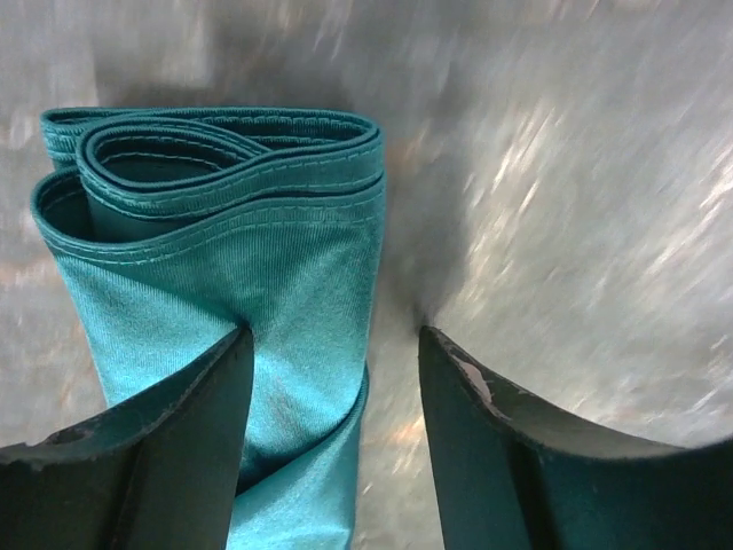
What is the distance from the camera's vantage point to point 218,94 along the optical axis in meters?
0.111

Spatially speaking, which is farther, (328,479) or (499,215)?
(328,479)

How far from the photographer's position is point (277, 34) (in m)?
0.104

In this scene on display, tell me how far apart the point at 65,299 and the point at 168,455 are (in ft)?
0.314

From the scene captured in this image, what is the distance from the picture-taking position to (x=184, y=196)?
4.15 inches

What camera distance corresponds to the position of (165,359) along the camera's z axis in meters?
0.133

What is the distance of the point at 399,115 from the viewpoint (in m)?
0.113

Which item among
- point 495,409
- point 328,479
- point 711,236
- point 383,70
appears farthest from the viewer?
point 328,479

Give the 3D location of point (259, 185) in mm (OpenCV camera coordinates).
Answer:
(-24, -20, 107)

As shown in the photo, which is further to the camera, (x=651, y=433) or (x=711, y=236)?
(x=651, y=433)

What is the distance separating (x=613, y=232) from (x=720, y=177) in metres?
0.026

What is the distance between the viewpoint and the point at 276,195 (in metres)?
0.110

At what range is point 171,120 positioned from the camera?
0.352 ft

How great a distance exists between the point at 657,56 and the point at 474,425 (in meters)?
0.085

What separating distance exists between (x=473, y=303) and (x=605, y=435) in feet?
0.232

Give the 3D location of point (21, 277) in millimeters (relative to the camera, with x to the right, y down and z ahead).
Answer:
(-103, 1, 141)

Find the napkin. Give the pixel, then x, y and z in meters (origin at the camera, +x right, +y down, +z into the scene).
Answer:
[225, 252], at (-0.034, -0.005, 0.117)

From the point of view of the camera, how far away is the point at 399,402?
16.7 cm
